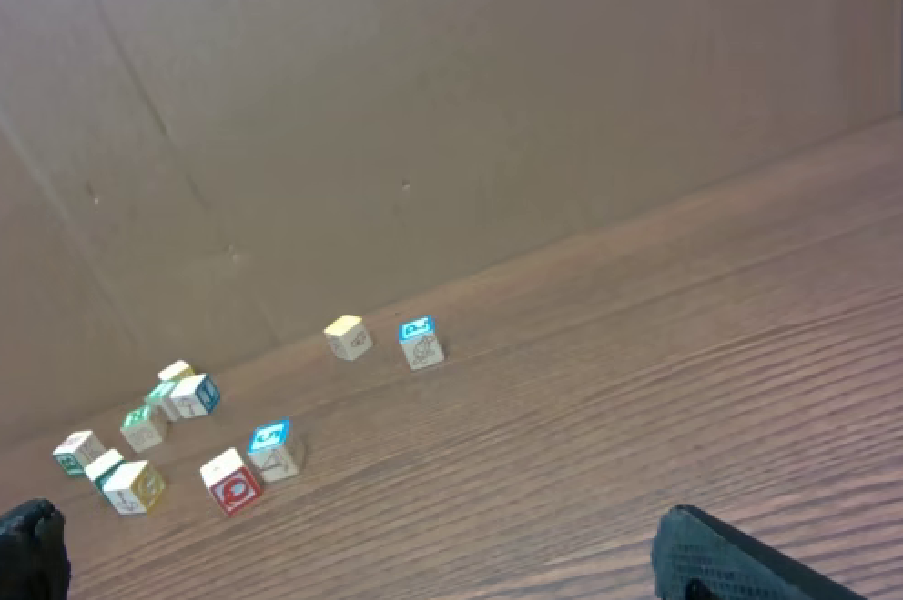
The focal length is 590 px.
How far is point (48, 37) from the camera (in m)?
0.521
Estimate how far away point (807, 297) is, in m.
0.377
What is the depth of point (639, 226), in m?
0.557
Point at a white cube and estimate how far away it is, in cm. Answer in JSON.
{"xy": [419, 330], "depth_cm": 48.6}
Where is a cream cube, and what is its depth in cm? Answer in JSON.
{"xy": [273, 450], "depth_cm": 42.7}
